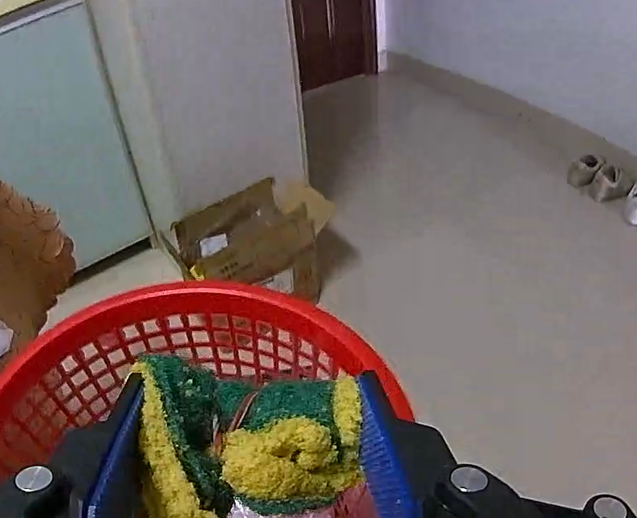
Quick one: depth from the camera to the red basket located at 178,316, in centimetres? About 25.6 cm from the camera.
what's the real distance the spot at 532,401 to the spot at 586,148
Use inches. Just about 43.3 in.
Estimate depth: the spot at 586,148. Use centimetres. The camera is 158.5 cm from the spot at 586,148.
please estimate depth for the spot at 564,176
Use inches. The depth is 59.1 in.
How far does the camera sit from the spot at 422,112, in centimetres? It's about 187.6 cm away.
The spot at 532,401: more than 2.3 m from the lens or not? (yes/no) no
